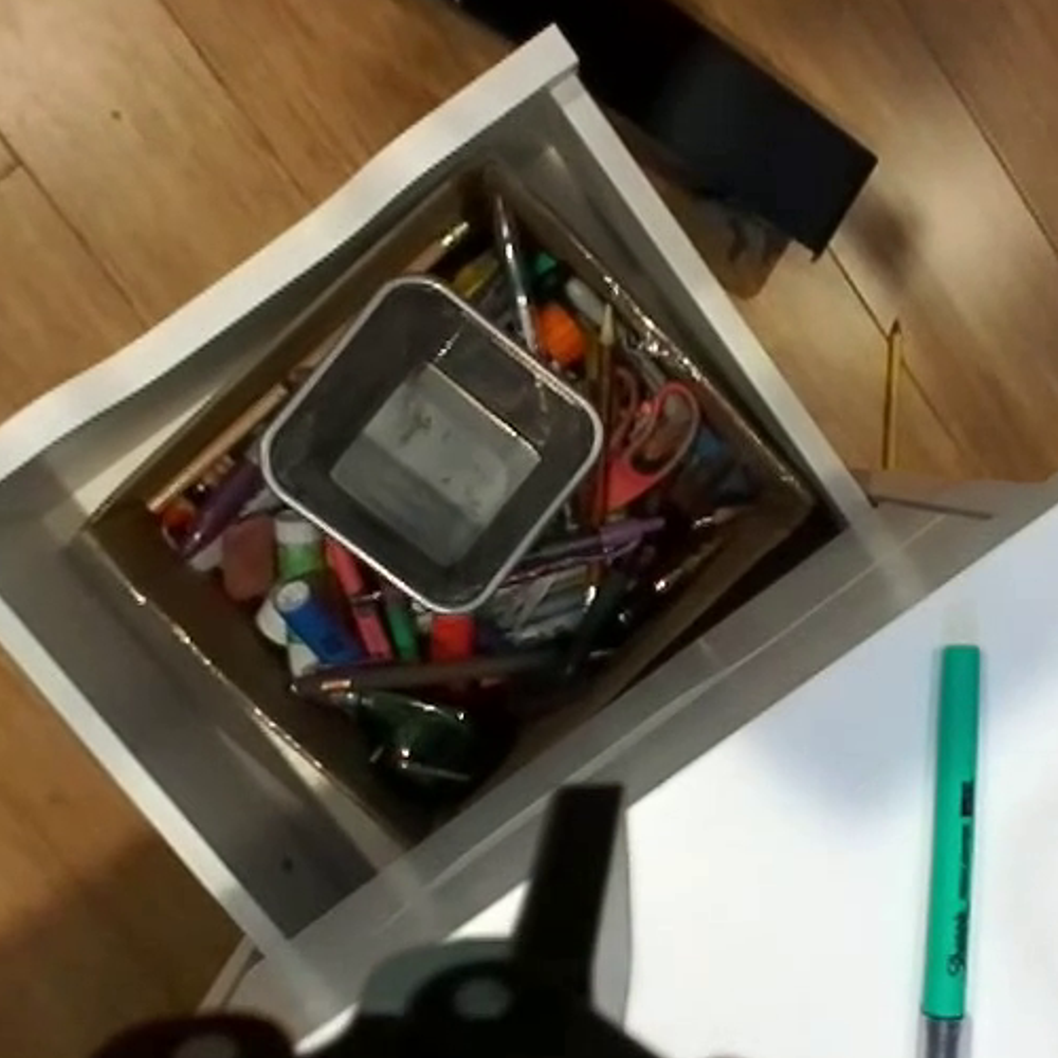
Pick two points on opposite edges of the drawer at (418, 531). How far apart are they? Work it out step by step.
Real span ~ 31.7 cm
Edges: (103, 765), (729, 302)
Apparent span = sqrt((729 - 103)**2 + (765 - 302)**2) = 779 px
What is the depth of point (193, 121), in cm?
102.3
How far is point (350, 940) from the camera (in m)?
0.54
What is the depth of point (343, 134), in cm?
103.5
